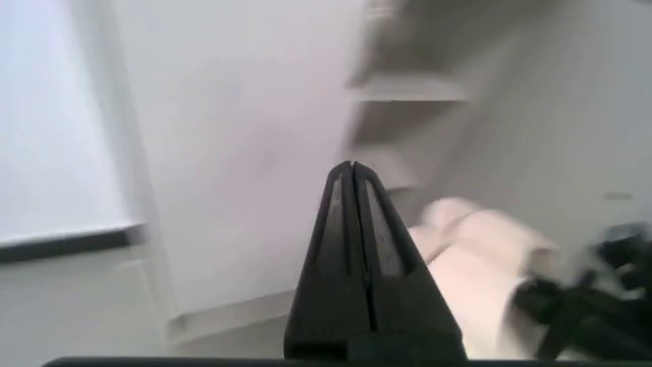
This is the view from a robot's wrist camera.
Input: Estimate depth: the point at [247, 262]. Roughly is fine. Don't use digits.
Output: Three hundred ninety-three millimetres.
Input: Estimate depth: the point at [158, 106]. Roughly is fine. Don't use digits.
Output: Two hundred thirty-five millimetres.
Input: Estimate depth: the point at [526, 103]. Roughly is fine. Don't use digits.
Output: Five hundred forty-two millimetres.
